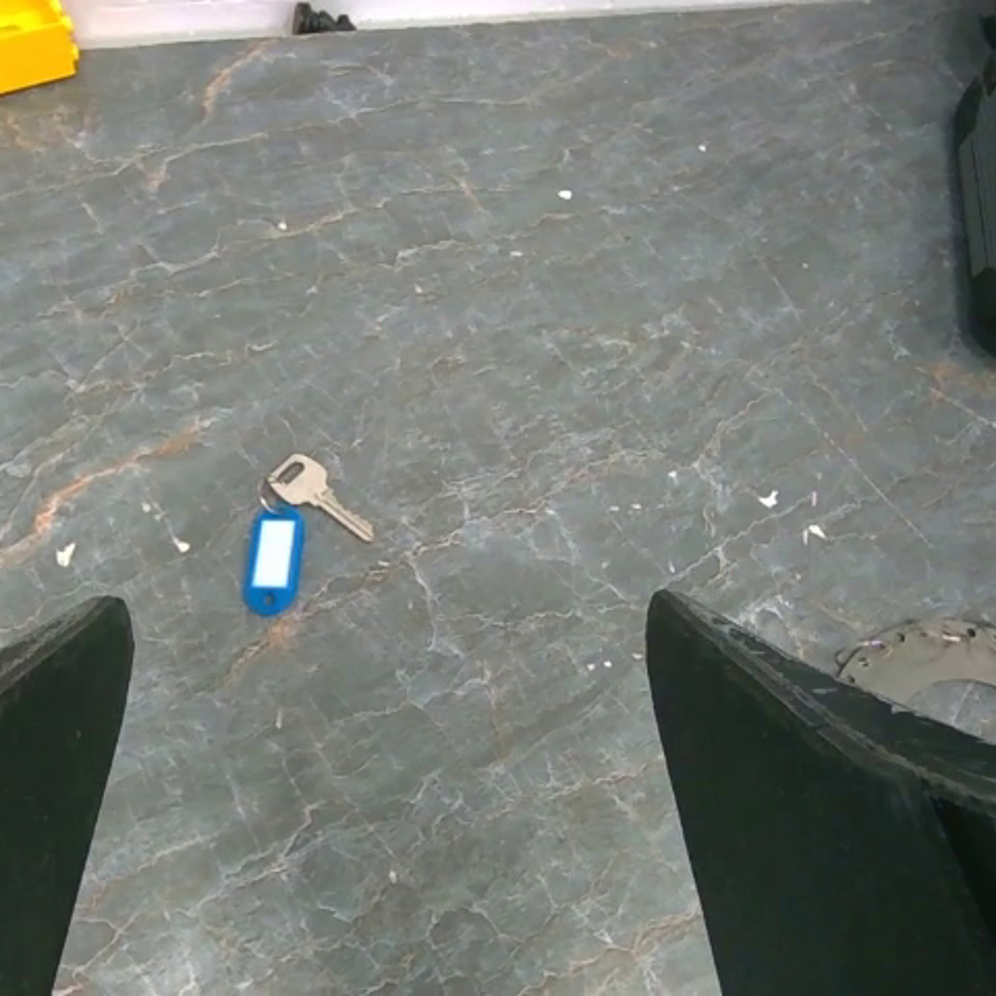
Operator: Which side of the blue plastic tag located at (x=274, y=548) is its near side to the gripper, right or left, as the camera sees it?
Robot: Right
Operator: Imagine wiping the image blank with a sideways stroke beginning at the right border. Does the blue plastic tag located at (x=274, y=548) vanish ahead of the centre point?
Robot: No
